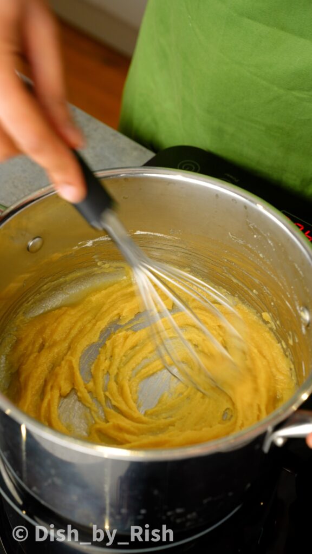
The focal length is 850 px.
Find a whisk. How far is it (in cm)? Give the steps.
Pixel: (171, 301)
Opposite edges: (74, 153), (221, 387)
Size in pixels = sqrt((221 - 74)**2 + (387 - 153)**2) = 276 px
True size ~ 17.0 cm
Depth = focal length * true size / size in pixels = 850 * 17.0 / 276 = 52.4 cm
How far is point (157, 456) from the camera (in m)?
0.404
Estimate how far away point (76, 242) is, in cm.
52.9
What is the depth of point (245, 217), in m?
0.500
